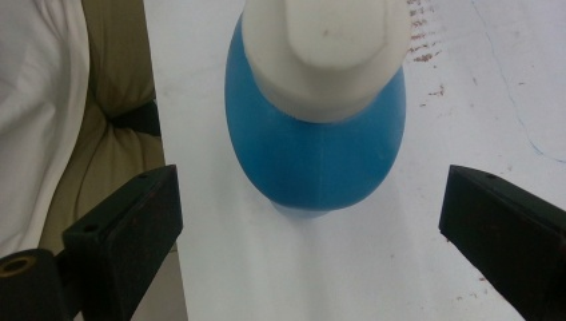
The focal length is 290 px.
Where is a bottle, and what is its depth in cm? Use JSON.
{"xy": [315, 87], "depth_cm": 5.0}
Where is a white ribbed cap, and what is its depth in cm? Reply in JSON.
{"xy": [327, 46], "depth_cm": 4.4}
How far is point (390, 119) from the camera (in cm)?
7.4
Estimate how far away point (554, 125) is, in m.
0.242
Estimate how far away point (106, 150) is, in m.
0.362
